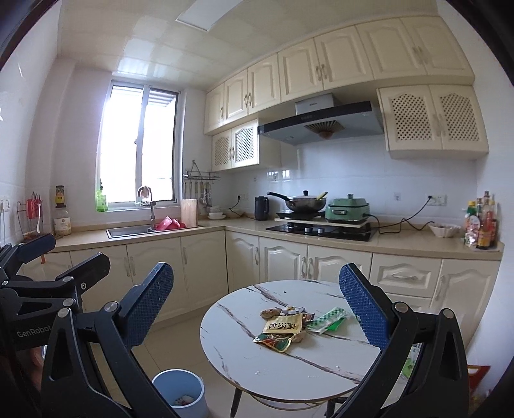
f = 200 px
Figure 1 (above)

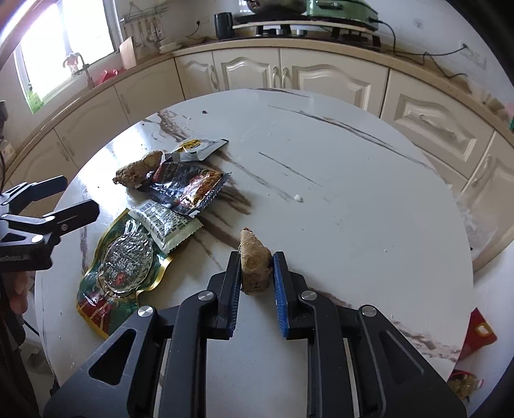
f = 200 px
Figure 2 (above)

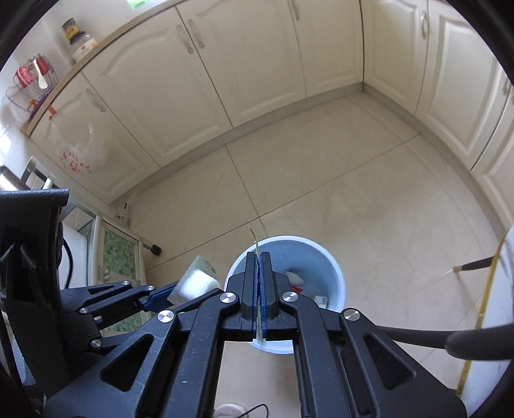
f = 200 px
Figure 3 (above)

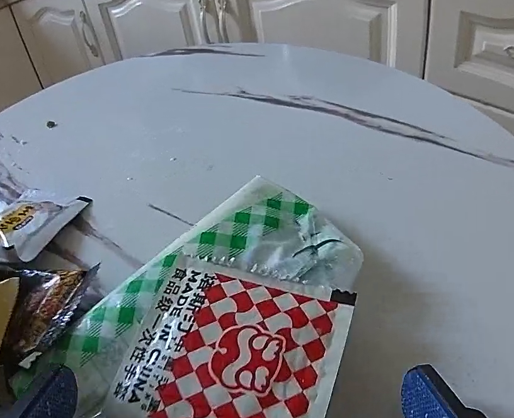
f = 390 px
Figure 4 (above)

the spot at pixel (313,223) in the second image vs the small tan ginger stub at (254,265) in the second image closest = small tan ginger stub at (254,265) in the second image
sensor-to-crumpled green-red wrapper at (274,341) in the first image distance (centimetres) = 39
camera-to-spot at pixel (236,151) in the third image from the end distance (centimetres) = 21
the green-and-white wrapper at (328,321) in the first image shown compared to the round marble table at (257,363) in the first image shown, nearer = round marble table
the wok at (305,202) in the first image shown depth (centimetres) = 134
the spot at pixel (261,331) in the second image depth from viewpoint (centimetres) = 10
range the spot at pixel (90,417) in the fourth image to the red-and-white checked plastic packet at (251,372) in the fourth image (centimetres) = 5
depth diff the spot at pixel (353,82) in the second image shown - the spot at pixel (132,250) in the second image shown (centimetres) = 35
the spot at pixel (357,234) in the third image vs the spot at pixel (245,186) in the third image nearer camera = spot at pixel (357,234) in the third image
